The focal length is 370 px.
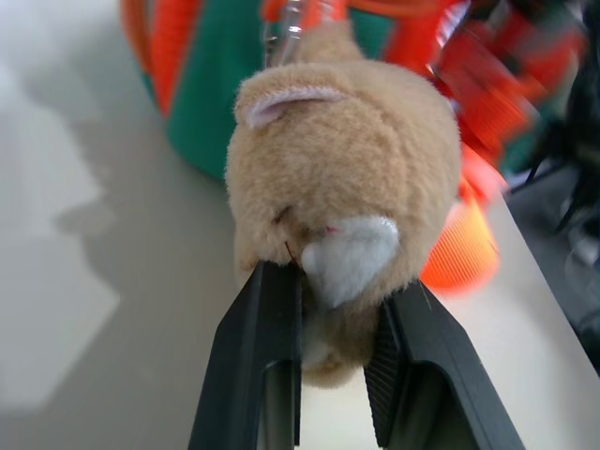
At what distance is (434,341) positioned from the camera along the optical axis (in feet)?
0.207

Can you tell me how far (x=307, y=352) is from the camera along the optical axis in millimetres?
81

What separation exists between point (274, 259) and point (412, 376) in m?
0.033

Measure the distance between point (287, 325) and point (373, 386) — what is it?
0.028 m

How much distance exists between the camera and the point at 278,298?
0.068m

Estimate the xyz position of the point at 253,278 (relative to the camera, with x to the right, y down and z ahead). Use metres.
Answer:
(-0.009, 0.010, 0.074)

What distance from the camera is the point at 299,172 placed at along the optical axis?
7.1 cm

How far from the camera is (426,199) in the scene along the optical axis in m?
0.067

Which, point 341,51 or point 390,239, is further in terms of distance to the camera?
point 341,51

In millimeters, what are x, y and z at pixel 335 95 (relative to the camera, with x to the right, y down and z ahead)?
(7, -25, 69)

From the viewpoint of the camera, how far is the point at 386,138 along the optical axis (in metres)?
0.066

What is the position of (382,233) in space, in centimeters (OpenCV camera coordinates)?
(1.5, 0.1, 6.5)

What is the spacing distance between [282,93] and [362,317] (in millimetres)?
46

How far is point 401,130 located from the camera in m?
0.066

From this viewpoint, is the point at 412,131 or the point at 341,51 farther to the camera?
the point at 341,51

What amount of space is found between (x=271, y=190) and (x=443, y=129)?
3.6 centimetres

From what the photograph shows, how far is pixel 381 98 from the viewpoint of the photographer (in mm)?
68

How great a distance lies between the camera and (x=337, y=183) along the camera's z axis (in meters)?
0.067
